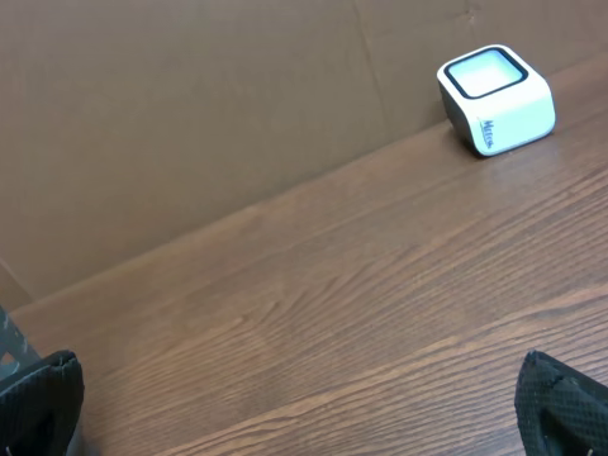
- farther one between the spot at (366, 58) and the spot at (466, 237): The spot at (366, 58)
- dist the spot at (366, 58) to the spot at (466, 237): 31.5 centimetres
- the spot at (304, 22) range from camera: 54.2 centimetres
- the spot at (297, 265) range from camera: 45.1 centimetres
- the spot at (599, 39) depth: 59.3 centimetres
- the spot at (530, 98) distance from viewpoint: 44.7 centimetres
